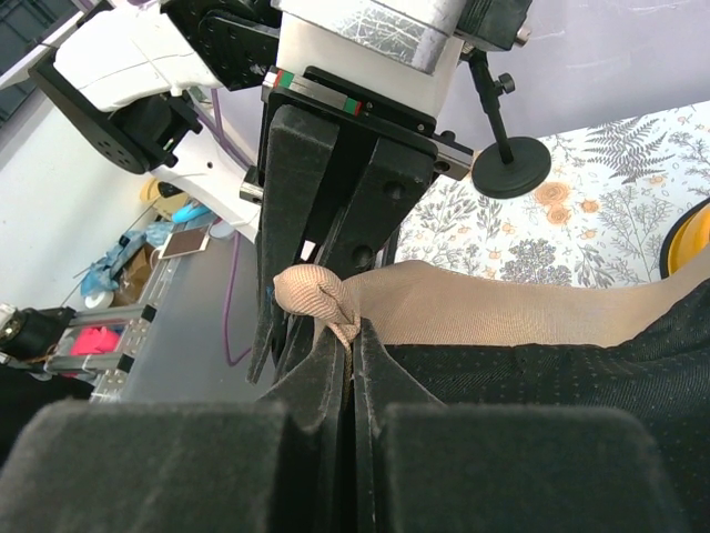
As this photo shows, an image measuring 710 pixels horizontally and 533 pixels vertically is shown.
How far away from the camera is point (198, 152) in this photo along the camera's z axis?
0.435 meters

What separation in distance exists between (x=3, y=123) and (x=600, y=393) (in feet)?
8.283

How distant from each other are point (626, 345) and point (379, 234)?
12.3 cm

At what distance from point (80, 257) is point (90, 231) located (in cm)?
13.8

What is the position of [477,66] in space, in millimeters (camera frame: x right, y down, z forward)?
(148, -248, 524)

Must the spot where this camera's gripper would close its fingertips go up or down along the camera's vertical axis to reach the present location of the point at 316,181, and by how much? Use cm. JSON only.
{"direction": "up", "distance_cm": 5.0}

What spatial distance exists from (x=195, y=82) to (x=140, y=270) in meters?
1.984

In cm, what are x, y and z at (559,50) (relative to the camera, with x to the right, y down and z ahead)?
(27.5, -29.7, 58.0)

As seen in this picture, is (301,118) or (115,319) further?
(115,319)

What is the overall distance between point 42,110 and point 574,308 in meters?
2.512

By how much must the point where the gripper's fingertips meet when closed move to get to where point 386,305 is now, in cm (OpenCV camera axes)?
(1.4, -0.5, 2.9)

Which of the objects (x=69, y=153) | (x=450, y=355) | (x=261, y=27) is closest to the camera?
(x=450, y=355)

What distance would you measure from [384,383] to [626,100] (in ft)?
2.303

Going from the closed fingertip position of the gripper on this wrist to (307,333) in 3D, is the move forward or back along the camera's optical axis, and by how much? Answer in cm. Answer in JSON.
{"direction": "forward", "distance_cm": 2.9}

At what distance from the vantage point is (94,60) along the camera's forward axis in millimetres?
327

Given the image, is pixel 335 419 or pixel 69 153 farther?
pixel 69 153

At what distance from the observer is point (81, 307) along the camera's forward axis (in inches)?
79.68

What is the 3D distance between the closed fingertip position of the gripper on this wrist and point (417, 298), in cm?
4.7

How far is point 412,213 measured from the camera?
70.6 centimetres

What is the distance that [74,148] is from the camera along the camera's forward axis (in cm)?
212.8

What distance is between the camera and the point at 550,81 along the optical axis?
61.6 centimetres

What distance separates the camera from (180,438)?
0.107 feet

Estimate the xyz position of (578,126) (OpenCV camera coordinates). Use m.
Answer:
(0.342, -0.222, 0.661)

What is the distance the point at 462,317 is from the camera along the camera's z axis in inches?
7.34

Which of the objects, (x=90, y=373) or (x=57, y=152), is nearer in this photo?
(x=90, y=373)

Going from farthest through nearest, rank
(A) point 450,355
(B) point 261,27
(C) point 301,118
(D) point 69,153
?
(D) point 69,153
(B) point 261,27
(A) point 450,355
(C) point 301,118

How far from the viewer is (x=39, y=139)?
202.1cm
